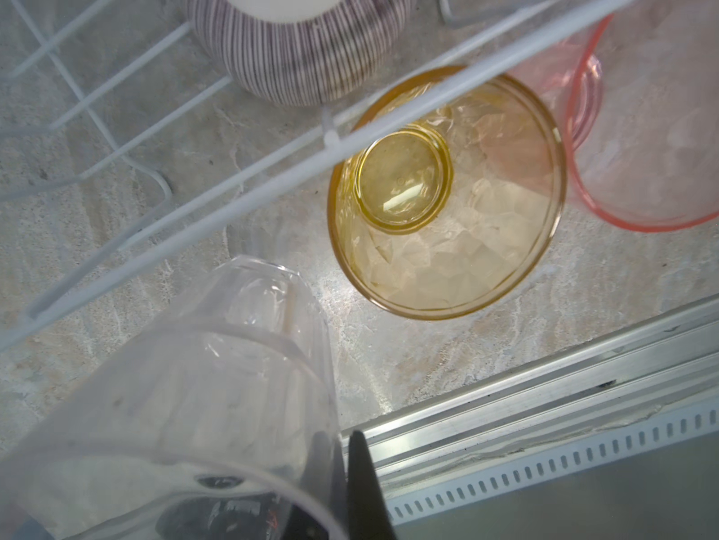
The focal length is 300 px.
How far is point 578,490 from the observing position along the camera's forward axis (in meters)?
0.309

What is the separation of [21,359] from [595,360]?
0.470m

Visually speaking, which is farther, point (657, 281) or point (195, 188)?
point (657, 281)

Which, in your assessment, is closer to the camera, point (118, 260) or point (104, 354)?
point (118, 260)

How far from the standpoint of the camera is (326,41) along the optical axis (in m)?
0.115

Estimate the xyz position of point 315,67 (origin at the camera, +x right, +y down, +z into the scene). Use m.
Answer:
(-0.018, -0.076, 0.122)

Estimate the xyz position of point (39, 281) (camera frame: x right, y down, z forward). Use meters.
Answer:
(-0.238, 0.008, 0.204)

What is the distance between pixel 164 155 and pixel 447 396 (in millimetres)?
271

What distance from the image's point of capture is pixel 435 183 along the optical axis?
19.5 cm

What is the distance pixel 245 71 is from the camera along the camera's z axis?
0.127 metres

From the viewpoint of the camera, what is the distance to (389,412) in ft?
0.872

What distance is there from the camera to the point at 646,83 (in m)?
0.187

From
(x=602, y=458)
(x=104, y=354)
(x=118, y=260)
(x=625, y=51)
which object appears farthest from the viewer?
(x=602, y=458)

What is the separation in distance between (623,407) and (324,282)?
27.4 cm

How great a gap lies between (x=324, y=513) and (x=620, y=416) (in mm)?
321

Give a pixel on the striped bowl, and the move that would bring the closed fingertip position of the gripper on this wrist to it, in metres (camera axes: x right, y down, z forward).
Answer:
[298,51], offset (-0.015, -0.131, 0.023)

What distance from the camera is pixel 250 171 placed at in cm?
18.8

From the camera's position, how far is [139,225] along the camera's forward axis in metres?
0.194

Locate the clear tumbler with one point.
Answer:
[208,374]
